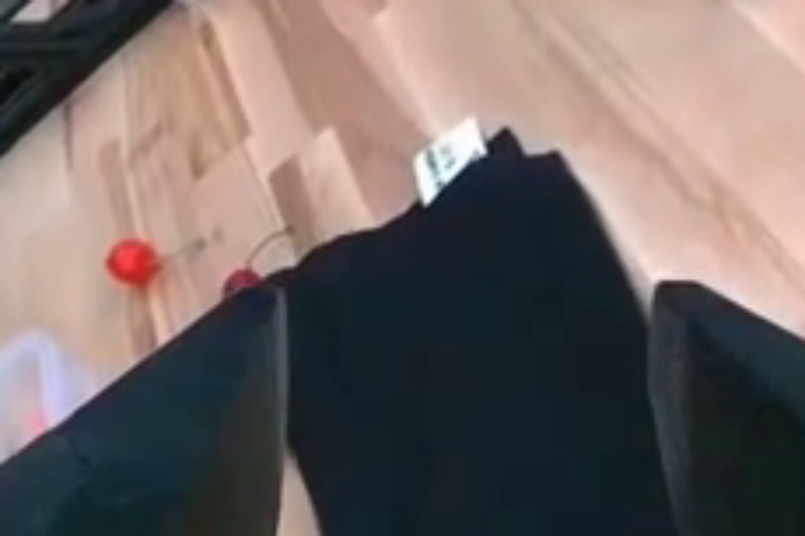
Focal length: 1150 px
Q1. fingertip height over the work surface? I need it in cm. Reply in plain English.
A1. The drop is 26.0 centimetres.

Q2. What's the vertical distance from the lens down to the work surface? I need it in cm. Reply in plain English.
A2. The camera is at 34.2 centimetres.

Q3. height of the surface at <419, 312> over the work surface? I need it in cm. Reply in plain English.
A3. It's 1.7 centimetres up.

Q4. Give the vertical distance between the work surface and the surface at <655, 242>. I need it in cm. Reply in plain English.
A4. Its height is 0.0 centimetres.

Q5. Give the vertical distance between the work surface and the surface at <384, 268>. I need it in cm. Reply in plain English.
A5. It's 2.0 centimetres up.

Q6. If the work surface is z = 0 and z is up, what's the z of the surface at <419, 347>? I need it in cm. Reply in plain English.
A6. Its height is 1.7 centimetres.

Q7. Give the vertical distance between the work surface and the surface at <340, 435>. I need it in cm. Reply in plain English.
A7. Its height is 1.8 centimetres.

